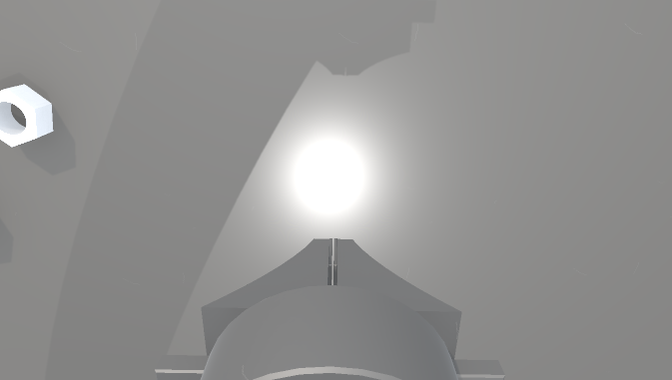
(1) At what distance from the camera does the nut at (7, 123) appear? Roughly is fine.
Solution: Looks like 283 millimeters.
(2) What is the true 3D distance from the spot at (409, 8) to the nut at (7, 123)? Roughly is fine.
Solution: Looks like 262 millimeters.
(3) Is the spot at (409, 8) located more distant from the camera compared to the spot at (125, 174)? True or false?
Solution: false
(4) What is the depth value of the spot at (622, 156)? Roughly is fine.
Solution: Maybe 293 millimeters.
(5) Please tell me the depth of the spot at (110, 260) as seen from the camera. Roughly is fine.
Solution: Approximately 330 millimeters.
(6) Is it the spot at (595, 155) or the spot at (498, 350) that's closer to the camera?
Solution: The spot at (595, 155) is nearer.
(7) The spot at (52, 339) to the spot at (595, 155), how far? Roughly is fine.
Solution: Roughly 435 millimeters.
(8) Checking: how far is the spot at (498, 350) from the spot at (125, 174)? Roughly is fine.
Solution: It comes to 317 millimeters.
